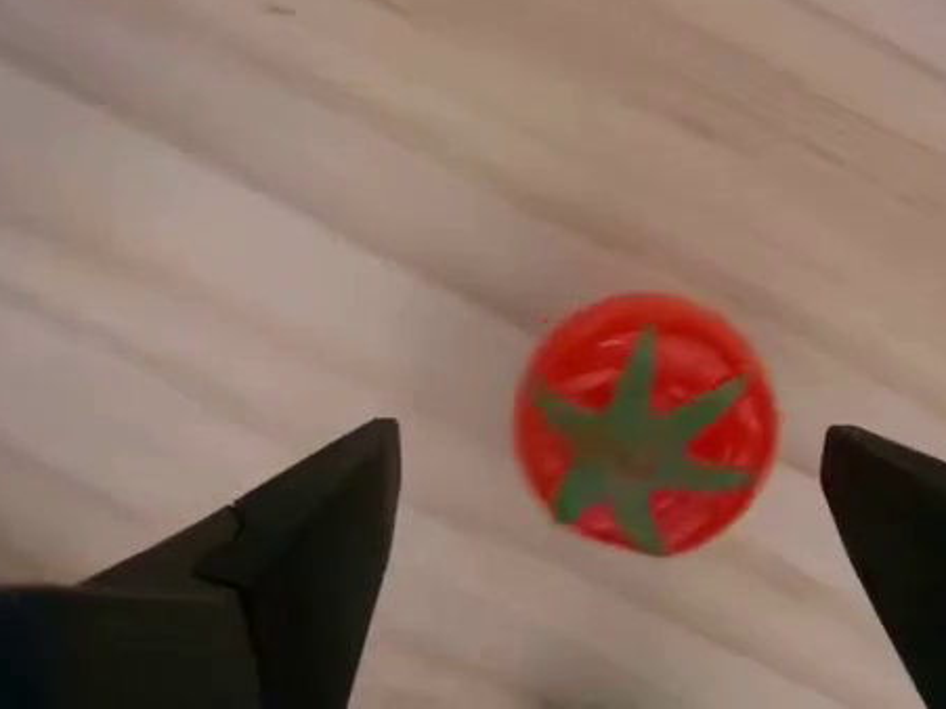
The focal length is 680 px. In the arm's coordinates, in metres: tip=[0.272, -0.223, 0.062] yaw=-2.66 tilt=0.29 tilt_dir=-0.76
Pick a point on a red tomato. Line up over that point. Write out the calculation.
Red tomato: at (586, 349)
Spot straight below the gripper: (609, 428)
Gap right in the image: about -0.005 m
Gap up in the image: about 0.014 m
Image right, in the arm's axes = (cos(yaw), sin(yaw)) = (cos(-2.66), sin(-2.66)) = (-0.886, -0.463)
Image up, in the arm's axes = (-sin(yaw), cos(yaw)) = (0.463, -0.886)
Move = gap right * image right + gap up * image up = -0.005 * (-0.886, -0.463) + 0.014 * (0.463, -0.886) = (0.011, -0.010) m
New position = tip + move = (0.272, -0.223) + (0.011, -0.010) = (0.283, -0.233) m
Distance to move = sqrt(0.011^2 + (-0.010)^2) = 0.015 m
Lined up before moving (within 0.02 m)? 0.015 < 0.02, so yes
